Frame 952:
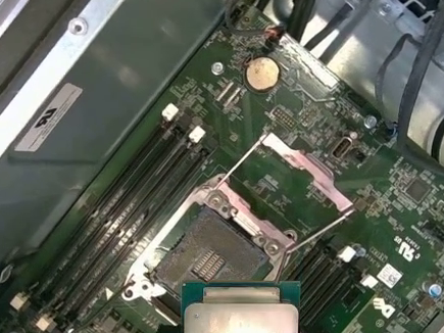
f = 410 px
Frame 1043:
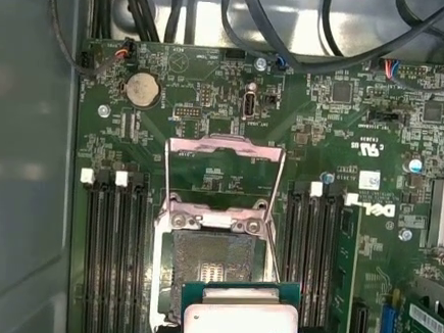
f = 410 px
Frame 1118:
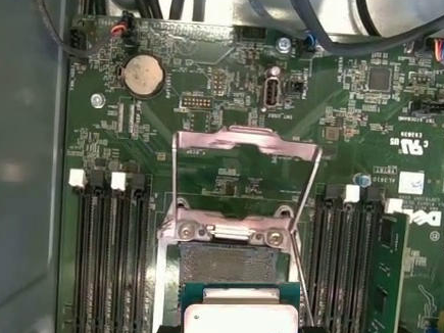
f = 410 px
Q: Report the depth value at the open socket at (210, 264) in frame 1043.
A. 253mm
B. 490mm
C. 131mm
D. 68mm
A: A
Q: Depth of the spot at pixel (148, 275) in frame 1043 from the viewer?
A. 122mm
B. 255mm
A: B
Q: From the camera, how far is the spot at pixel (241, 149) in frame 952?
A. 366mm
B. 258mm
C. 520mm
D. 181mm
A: B
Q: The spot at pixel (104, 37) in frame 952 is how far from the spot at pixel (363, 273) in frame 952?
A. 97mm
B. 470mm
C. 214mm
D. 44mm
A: C
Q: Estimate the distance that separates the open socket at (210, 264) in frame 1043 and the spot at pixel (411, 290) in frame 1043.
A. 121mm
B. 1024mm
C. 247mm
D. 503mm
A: A
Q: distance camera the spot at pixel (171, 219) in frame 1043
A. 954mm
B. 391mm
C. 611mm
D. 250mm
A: D
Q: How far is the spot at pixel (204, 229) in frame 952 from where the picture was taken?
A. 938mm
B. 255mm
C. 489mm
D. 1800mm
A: B
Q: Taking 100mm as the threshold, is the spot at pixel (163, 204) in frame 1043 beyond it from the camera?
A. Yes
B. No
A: A
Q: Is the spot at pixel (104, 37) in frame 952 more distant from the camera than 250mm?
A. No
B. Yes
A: A
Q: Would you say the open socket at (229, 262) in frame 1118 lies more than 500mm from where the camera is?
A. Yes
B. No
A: B
